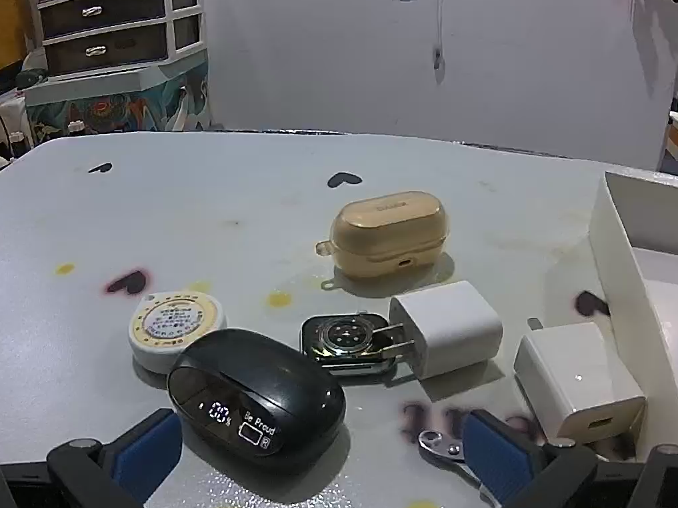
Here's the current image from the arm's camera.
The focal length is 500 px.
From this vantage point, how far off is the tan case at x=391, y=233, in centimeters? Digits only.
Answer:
27.0
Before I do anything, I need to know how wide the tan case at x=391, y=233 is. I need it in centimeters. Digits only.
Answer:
4.4
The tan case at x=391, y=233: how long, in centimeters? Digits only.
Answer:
7.9
